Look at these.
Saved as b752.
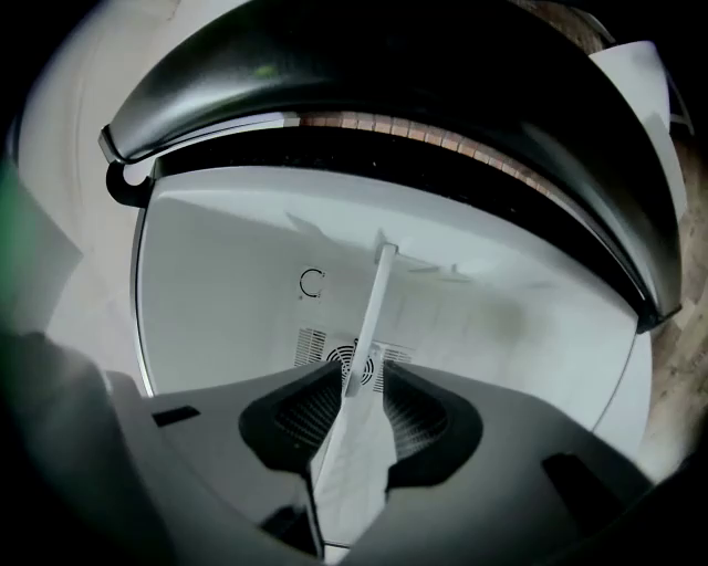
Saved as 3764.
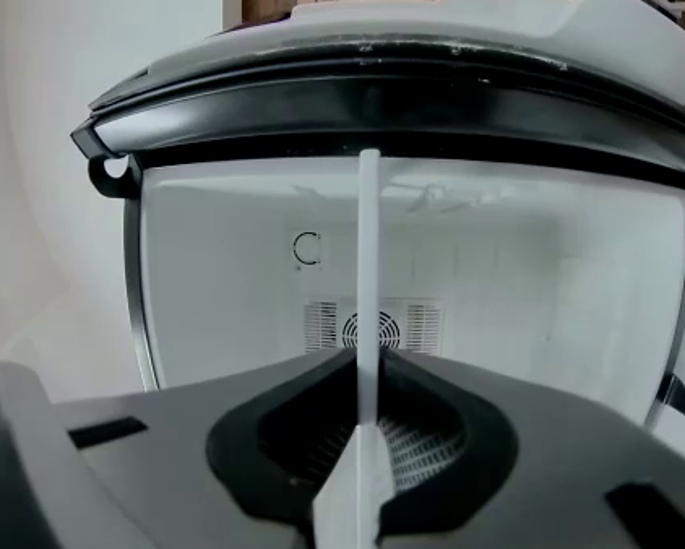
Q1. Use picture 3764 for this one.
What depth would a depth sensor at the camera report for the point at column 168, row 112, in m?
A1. 0.089

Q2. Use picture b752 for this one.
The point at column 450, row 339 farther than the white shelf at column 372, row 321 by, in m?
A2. 0.157

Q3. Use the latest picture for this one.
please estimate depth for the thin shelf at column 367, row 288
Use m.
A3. 0.097

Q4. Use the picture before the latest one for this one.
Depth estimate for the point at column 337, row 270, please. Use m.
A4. 0.252

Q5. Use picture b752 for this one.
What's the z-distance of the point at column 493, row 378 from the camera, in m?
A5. 0.218

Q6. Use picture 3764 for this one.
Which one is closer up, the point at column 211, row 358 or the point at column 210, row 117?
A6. point at column 210, row 117

